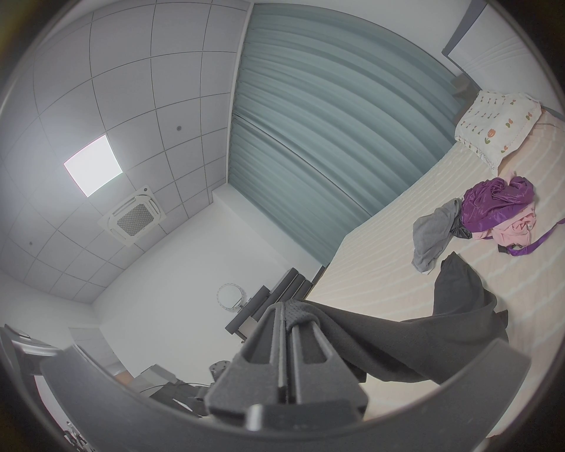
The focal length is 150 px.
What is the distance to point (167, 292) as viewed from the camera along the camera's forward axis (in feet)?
7.62

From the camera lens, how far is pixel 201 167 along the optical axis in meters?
2.43

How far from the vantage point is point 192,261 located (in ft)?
8.94

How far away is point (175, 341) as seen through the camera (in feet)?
6.51

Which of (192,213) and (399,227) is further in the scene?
(192,213)

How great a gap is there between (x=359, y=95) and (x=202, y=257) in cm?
345.3

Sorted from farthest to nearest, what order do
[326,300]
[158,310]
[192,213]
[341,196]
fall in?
[192,213]
[158,310]
[341,196]
[326,300]

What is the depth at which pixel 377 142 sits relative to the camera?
1.23 m

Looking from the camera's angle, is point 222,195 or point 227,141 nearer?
point 227,141

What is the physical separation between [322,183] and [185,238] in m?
2.86

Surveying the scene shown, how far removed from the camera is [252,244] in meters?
3.21

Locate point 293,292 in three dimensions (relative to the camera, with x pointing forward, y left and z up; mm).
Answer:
(2680, -208, -1229)

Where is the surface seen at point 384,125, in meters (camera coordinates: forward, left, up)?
(1.087, -0.951, 0.931)

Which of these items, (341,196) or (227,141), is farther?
(227,141)

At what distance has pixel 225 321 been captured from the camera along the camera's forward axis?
241.9cm

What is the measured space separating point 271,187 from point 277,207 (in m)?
0.41

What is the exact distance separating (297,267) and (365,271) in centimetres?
216.8

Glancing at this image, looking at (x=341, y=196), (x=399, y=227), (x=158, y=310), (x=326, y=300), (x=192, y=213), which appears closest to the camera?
(x=399, y=227)

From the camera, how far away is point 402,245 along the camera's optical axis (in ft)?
2.20

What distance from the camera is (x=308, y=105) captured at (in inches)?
54.66

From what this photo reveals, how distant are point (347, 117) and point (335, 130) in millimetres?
189

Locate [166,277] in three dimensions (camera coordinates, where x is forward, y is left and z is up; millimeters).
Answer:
(2429, 2251, -1004)

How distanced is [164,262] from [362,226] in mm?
3459
